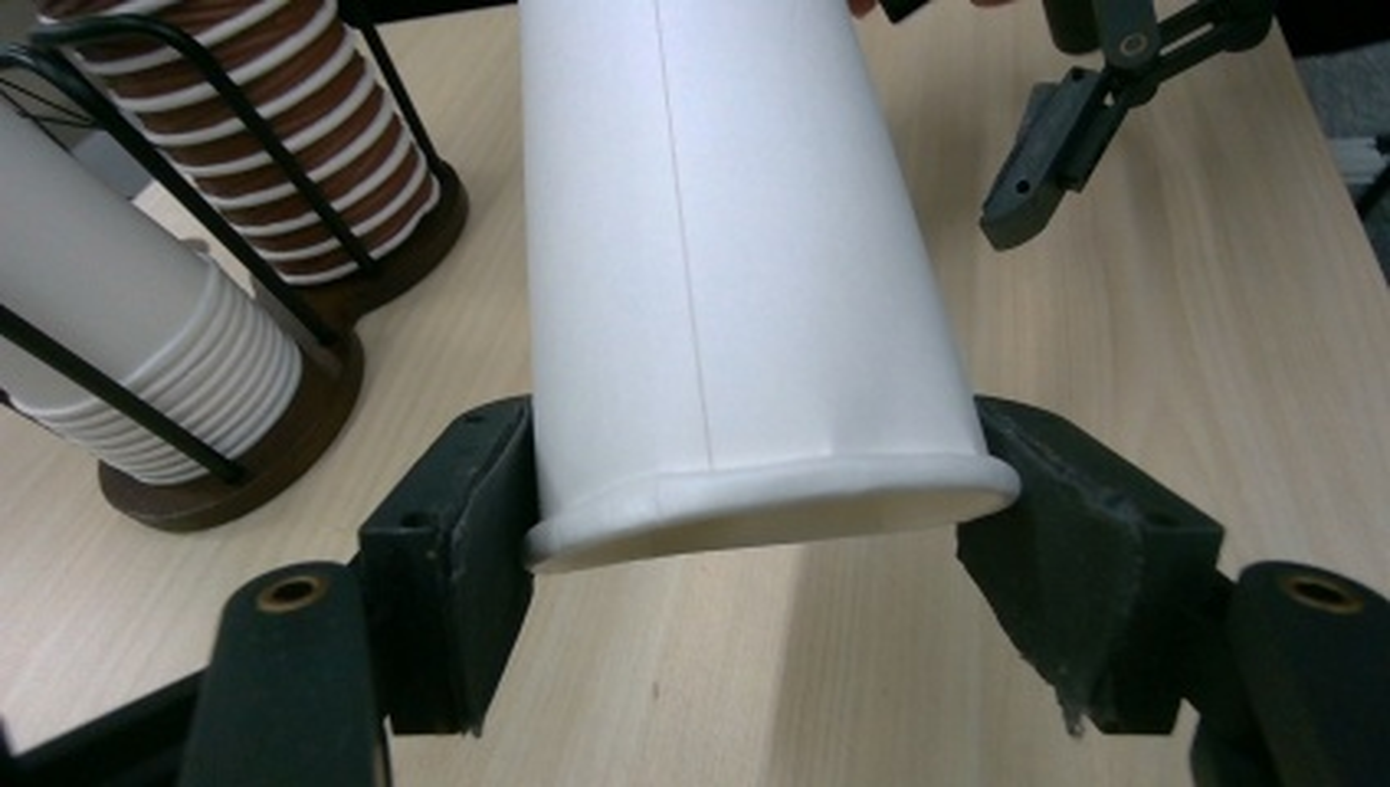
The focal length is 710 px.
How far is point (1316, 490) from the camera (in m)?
0.179
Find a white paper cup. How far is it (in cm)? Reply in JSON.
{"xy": [755, 408], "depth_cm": 6.7}
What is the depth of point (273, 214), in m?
0.280
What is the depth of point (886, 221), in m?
0.081
